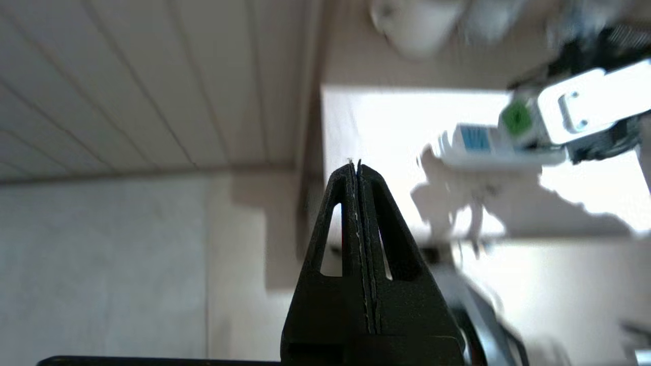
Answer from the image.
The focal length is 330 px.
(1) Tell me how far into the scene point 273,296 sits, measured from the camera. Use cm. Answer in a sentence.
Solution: Point 273,296 sits 110.4 centimeters from the camera.
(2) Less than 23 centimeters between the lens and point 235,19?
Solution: No.
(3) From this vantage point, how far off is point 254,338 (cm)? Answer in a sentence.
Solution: Seen from the camera, point 254,338 lies at a depth of 105.1 centimeters.
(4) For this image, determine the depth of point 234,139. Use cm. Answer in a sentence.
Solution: The camera sees point 234,139 at a depth of 97.8 centimeters.
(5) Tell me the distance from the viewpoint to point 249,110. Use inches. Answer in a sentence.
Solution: From the viewpoint of this photo, point 249,110 is 32.7 inches away.
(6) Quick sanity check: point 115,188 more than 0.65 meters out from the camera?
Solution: Yes.
